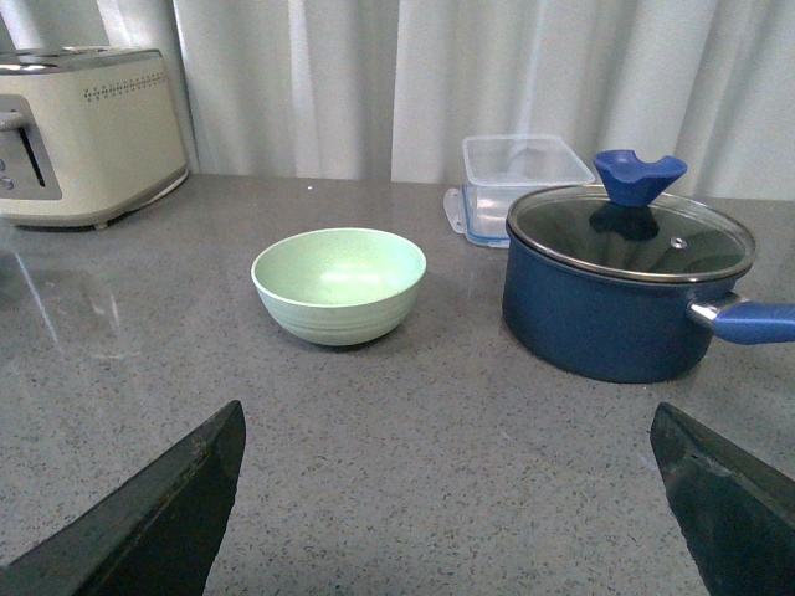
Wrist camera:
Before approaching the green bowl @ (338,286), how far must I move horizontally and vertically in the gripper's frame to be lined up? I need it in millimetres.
61 mm left; 135 mm down

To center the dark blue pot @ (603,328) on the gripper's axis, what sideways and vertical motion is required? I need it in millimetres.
126 mm right; 106 mm down

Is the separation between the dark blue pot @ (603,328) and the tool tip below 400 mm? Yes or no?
yes

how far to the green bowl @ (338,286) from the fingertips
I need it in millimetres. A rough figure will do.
344 mm

